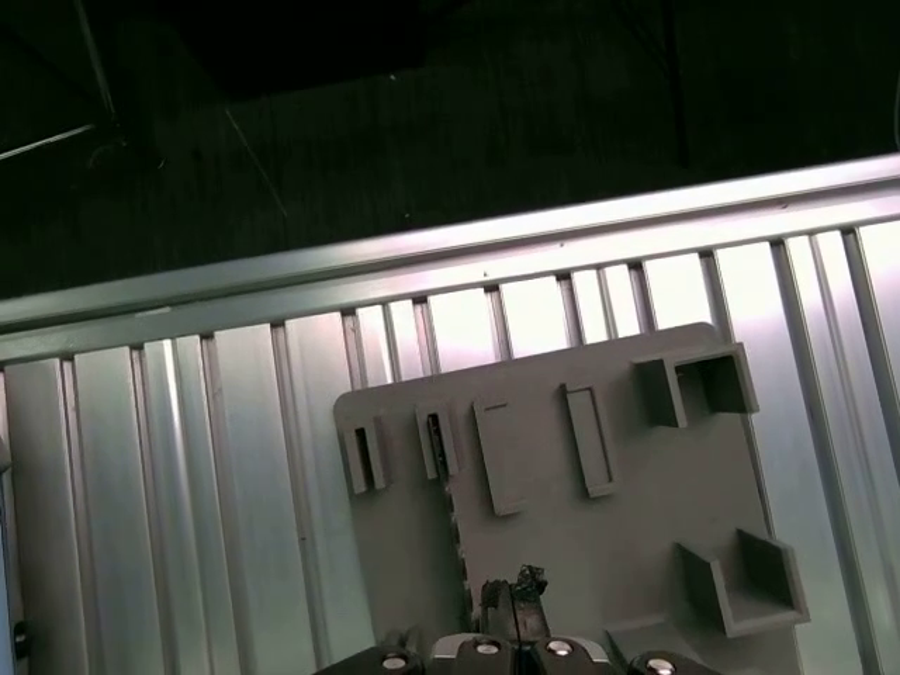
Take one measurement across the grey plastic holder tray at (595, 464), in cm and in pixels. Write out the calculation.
Real size ~ 21.1 cm
Edges: (365, 574), (759, 496)
Size in pixels = sqrt((759 - 365)**2 + (574 - 496)**2) = 402 px
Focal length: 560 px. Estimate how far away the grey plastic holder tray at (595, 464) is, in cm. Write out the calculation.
Depth = focal length * real size / size in pixels = 560 * 21.1 / 402 = 29.4 cm
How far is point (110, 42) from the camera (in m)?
1.153
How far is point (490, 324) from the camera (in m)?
0.303
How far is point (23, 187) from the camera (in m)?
1.137
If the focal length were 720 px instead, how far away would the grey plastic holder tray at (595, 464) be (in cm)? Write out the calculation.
Depth = focal length * real size / size in pixels = 720 * 21.1 / 402 = 37.8 cm
